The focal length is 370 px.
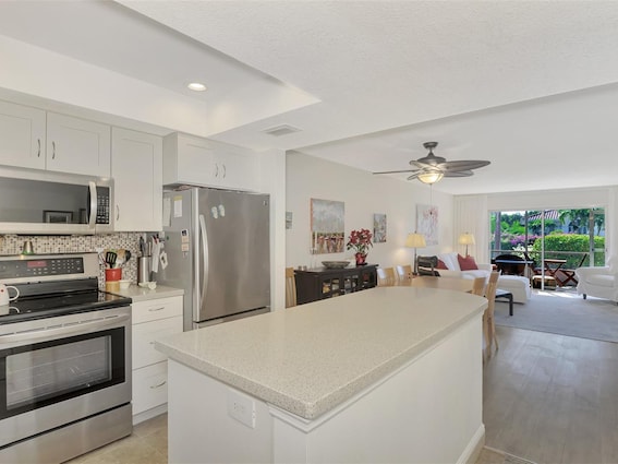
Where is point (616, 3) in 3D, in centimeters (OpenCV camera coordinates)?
(111, -82, 132)

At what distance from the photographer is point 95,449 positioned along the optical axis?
2354 mm

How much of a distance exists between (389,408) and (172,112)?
8.34 feet

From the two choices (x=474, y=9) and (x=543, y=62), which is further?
(x=543, y=62)

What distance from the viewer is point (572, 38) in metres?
1.54

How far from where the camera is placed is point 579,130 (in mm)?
3605

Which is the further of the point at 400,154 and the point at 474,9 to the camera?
the point at 400,154

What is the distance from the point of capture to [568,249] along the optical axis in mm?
8259

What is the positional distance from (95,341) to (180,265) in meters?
0.81

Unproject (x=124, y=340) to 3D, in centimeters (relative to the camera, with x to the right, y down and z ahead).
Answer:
(-123, 72, 249)

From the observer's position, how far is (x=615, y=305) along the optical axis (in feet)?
21.5

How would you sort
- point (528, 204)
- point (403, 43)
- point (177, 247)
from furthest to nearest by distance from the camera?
point (528, 204), point (177, 247), point (403, 43)

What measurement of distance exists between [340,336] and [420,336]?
0.32 m

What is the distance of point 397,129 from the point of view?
3.65m

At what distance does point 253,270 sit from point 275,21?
217 cm

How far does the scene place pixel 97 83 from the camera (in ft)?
8.01

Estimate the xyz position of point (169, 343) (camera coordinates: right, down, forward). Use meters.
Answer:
(-0.54, 0.43, 1.43)

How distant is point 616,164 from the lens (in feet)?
17.0

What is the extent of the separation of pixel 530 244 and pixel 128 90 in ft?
29.6

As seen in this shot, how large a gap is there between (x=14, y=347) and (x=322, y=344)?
70.4 inches

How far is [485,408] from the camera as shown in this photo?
2.83m

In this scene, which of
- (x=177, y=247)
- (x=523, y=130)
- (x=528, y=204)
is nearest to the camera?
(x=177, y=247)

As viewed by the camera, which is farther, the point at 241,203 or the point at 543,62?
the point at 241,203
